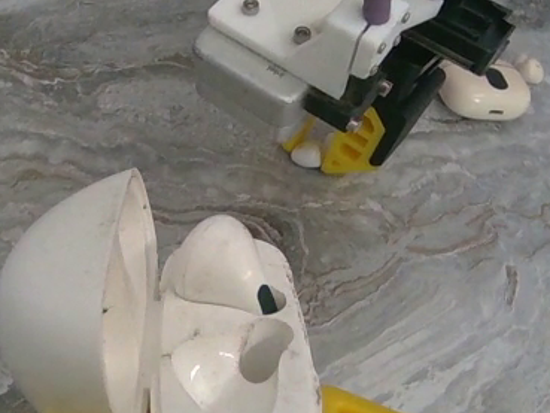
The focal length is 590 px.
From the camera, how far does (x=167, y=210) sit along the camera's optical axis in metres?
0.259

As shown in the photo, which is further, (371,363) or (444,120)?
(444,120)

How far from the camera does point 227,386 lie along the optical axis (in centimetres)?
6.6

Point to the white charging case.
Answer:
(236, 406)

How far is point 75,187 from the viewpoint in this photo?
25.5 cm

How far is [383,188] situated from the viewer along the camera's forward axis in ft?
0.992

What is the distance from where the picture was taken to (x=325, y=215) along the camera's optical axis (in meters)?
0.280

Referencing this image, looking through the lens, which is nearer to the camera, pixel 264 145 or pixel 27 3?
pixel 264 145

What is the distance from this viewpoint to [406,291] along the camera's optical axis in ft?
0.861

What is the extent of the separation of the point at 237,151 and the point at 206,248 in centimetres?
22.4

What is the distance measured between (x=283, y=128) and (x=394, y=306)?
11.0cm

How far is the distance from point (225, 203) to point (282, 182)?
33 mm

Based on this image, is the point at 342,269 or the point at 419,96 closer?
the point at 419,96

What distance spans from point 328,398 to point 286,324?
0.59 inches

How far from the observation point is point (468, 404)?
23.3 centimetres

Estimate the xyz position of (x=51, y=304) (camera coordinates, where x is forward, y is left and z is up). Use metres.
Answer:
(0.057, 0.023, -0.010)

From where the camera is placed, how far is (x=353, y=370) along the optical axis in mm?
230

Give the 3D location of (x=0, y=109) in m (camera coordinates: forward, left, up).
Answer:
(0.274, 0.134, 0.047)
